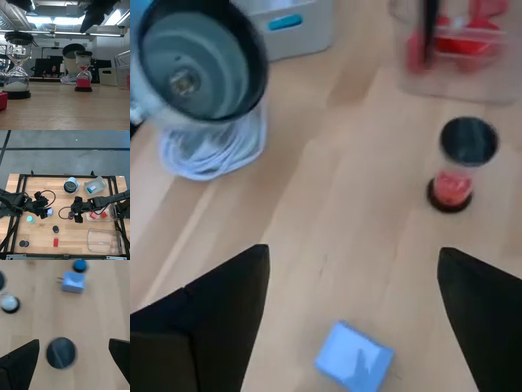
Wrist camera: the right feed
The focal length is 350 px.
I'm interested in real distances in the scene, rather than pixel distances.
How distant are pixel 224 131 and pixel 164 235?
0.14 metres

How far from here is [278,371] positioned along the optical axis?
0.32 m

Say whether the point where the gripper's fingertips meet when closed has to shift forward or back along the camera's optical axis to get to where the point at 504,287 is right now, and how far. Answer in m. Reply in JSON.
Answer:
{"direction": "back", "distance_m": 0.033}

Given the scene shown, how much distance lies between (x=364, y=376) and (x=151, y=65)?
35.6 centimetres

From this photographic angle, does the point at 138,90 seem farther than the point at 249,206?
No

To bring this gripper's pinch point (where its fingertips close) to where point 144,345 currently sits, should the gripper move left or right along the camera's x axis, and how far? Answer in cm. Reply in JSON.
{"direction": "left", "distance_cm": 3.2}

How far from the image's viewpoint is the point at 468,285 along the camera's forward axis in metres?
0.09

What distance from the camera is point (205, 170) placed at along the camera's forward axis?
41.6cm

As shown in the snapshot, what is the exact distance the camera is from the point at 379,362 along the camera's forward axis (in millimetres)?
289

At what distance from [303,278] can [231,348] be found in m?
0.28

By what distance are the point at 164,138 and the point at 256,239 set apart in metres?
0.17

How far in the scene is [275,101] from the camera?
46.9 centimetres

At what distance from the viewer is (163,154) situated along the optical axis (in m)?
0.42

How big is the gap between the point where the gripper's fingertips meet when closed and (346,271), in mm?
251

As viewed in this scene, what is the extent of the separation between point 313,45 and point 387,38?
10.4 centimetres

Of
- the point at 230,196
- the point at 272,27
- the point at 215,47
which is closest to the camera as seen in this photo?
the point at 215,47

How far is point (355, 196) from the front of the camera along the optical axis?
0.39m

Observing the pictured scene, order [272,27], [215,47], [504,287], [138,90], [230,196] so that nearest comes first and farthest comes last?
1. [504,287]
2. [138,90]
3. [215,47]
4. [230,196]
5. [272,27]

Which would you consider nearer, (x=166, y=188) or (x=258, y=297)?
(x=258, y=297)

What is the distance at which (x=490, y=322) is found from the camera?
7.9 centimetres

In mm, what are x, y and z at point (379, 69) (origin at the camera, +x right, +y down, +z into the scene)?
(71, -166, 469)

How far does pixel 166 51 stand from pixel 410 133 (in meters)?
0.28

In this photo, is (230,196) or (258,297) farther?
(230,196)

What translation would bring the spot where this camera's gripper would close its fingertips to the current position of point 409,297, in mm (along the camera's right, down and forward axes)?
(71, 76, 224)

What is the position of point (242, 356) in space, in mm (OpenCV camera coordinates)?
(-20, 39, 84)

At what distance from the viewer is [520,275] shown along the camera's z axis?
33.0 centimetres

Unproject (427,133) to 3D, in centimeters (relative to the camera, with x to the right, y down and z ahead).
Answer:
(11.8, -7.3, 41.4)
